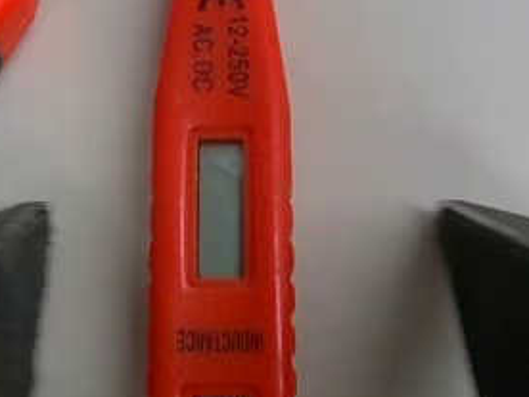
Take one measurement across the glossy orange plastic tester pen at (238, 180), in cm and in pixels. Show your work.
True span ~ 1.8 cm
Opposite edges: (152, 180), (292, 180)
Apparent span = 292 - 152 = 140 px
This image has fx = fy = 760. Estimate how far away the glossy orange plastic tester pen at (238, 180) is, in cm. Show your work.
Distance from the camera = focal length * true span / apparent span = 760 * 1.8 / 140 = 9.8 cm
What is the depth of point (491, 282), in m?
0.087
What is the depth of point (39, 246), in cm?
9.5
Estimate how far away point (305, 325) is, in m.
0.101
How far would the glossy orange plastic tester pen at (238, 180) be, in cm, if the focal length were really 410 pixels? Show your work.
Distance from the camera = focal length * true span / apparent span = 410 * 1.8 / 140 = 5.3 cm
